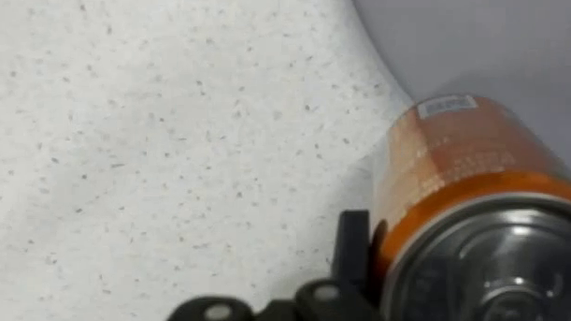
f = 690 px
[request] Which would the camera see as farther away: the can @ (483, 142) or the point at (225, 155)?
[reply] The point at (225, 155)
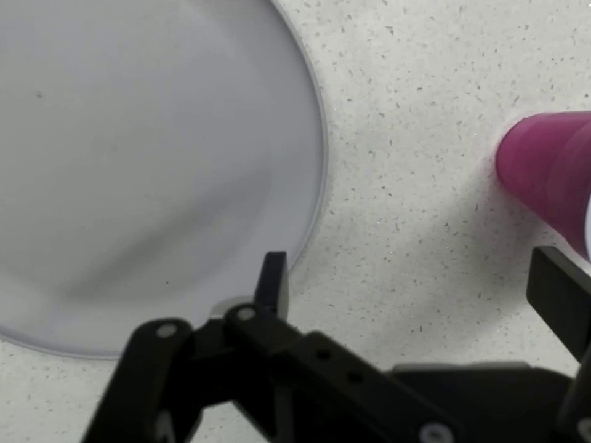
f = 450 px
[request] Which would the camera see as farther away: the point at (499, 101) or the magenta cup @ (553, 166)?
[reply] The point at (499, 101)
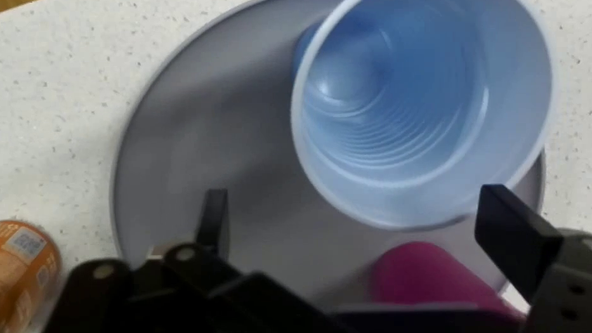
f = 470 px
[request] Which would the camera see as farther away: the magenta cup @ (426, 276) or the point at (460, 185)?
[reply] The magenta cup @ (426, 276)
